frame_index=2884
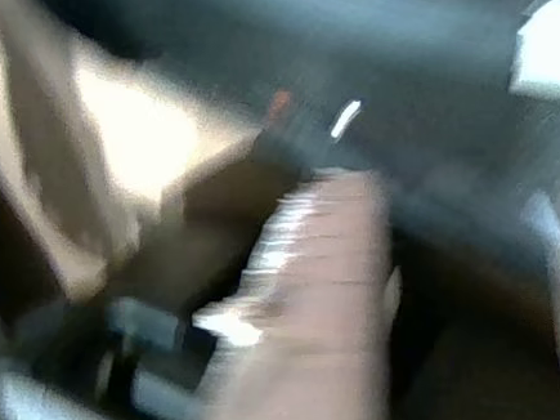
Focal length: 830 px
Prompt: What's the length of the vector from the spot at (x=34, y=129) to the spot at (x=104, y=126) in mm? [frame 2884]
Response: 114 mm

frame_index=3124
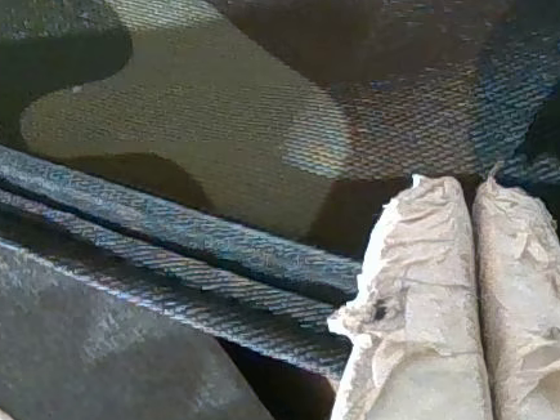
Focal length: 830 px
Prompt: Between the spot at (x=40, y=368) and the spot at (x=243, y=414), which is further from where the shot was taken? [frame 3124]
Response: the spot at (x=243, y=414)

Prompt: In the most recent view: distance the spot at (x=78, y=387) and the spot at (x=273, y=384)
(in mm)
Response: 274 mm

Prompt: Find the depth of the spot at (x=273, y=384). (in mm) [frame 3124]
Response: 1053 mm

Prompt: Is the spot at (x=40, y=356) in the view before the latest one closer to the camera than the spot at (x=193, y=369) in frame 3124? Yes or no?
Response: yes

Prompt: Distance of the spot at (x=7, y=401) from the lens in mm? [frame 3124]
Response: 813 mm

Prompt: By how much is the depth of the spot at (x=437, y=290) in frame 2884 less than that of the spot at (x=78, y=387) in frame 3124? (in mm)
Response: 261 mm

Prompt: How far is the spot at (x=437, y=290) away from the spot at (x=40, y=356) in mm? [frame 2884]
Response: 275 mm

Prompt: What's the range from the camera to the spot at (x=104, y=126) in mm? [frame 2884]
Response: 783 mm

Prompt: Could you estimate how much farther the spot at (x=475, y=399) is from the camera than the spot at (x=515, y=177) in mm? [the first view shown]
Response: 280 mm

